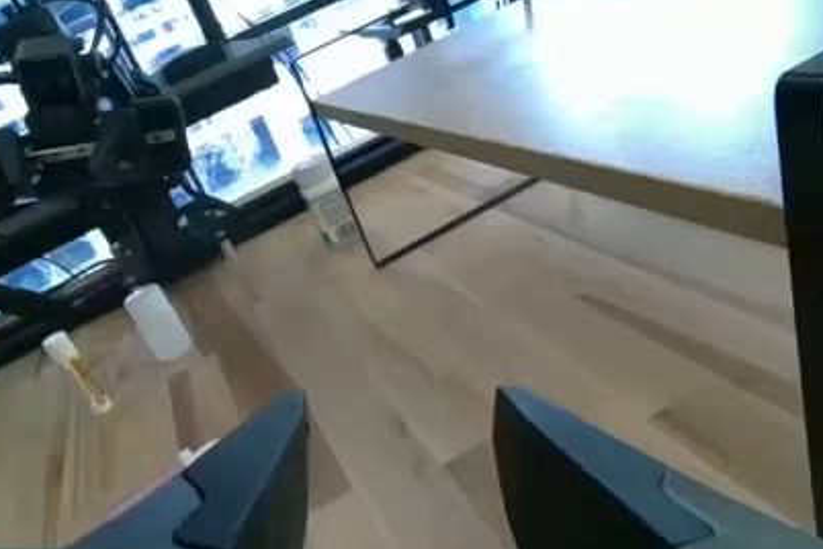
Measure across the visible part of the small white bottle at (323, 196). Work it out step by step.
True size ~ 8.6 cm
Edge pixels: (307, 164), (347, 243)
Size in the image = sqrt((347 - 307)**2 + (243 - 164)**2) = 89 px
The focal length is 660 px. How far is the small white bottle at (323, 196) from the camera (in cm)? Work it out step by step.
Depth = focal length * true size / size in the image = 660 * 8.6 / 89 = 63.8 cm
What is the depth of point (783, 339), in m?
0.330
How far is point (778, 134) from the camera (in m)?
0.142
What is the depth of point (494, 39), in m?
0.435
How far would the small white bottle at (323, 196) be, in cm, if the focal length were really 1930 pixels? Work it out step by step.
Depth = focal length * true size / size in the image = 1930 * 8.6 / 89 = 186.5 cm
